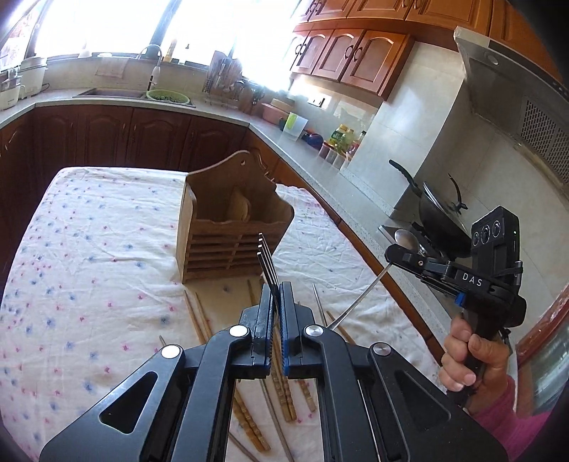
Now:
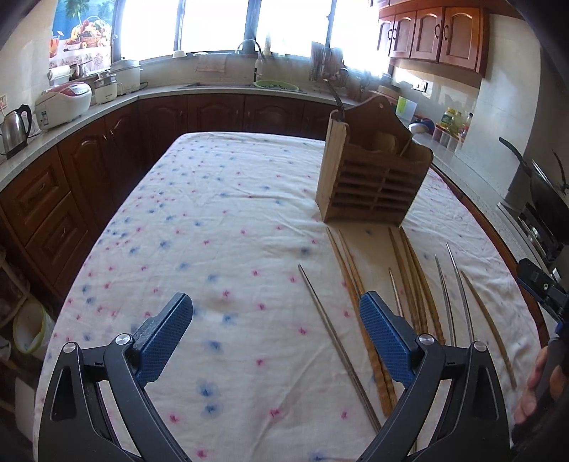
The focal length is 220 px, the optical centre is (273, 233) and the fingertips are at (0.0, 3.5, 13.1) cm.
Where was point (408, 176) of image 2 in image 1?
[263, 237]
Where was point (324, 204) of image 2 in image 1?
[181, 267]
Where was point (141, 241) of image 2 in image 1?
[31, 318]
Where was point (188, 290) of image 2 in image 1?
[78, 369]
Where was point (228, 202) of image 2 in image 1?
[95, 269]
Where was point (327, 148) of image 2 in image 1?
[180, 212]
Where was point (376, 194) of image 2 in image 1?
[231, 256]
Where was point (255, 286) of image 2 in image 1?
[127, 361]
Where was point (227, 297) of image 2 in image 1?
[108, 373]
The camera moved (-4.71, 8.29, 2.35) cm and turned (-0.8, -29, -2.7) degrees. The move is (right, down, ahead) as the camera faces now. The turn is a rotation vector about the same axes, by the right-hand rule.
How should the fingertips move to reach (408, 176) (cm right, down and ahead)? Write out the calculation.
Match in image 1: (263, 237)
Lens distortion: too large to triangulate
Depth by eye ≈ 25.7 cm
Right of the camera ≈ 18.8 cm
Down from the camera ≈ -7.9 cm
From the fingertips = (right, down, depth) − fingertips = (18.8, -7.9, 25.7) − (0.0, 3.5, 13.1) = (18.8, -11.4, 12.6) cm
Between the fingers? no
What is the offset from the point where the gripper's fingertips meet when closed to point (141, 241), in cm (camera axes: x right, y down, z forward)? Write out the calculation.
Match in image 1: (31, 318)
Lens distortion: too large to triangulate
Depth by eye ≈ 23.5 cm
Right of the camera ≈ -16.3 cm
Down from the camera ≈ 0.9 cm
From the fingertips = (right, down, depth) − fingertips = (-16.3, 0.9, 23.5) − (0.0, 3.5, 13.1) = (-16.3, -2.6, 10.4) cm
Between the fingers? no
